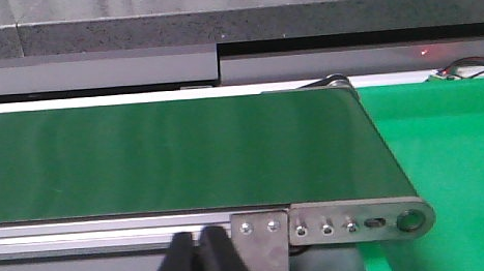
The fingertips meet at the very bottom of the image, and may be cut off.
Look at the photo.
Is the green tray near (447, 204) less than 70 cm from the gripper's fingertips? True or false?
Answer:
true
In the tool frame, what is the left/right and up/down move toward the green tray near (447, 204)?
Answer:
right 18.4 cm, then down 11.8 cm
